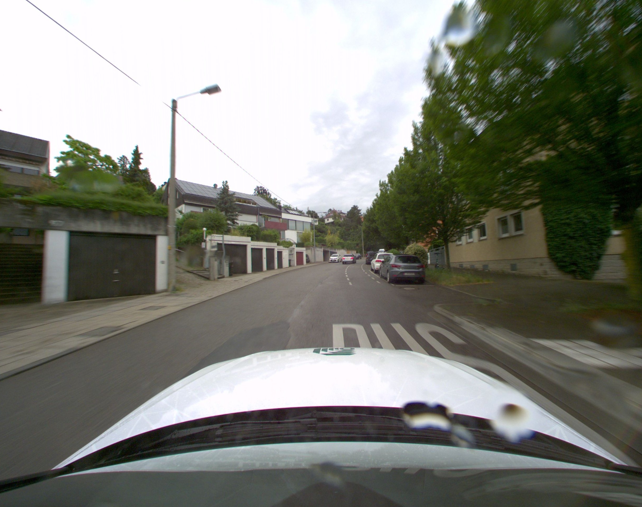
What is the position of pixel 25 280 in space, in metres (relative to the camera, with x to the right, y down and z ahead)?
(-11.17, 0.98, 10.07)

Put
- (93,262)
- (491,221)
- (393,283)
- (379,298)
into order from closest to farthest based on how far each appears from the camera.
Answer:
(379,298), (93,262), (393,283), (491,221)

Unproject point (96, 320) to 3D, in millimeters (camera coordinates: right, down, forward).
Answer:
(-5166, 1516, 6090)

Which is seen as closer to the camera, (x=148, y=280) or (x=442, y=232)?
(x=148, y=280)

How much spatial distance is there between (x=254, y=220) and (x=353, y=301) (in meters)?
36.5

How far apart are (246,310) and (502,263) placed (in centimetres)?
1396

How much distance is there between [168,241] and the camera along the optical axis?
422 inches

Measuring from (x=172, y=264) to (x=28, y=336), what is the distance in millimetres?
5576

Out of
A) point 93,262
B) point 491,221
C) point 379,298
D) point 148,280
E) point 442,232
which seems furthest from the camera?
point 491,221

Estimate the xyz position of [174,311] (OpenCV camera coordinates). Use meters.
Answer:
(-3.88, 1.50, 6.90)

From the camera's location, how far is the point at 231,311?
6.82 metres

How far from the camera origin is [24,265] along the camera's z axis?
1147 centimetres

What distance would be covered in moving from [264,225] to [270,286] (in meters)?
32.2

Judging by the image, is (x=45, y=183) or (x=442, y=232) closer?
(x=442, y=232)

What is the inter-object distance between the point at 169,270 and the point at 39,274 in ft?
17.5

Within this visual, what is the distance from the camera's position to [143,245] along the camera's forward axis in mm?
10321

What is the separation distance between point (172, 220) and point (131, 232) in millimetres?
1411

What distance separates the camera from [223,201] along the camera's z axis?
33710 millimetres

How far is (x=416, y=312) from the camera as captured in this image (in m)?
6.37

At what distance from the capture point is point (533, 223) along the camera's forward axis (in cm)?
1145

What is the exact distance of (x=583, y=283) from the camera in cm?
867

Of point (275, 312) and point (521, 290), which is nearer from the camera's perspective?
point (275, 312)

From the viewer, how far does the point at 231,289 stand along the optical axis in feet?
36.1
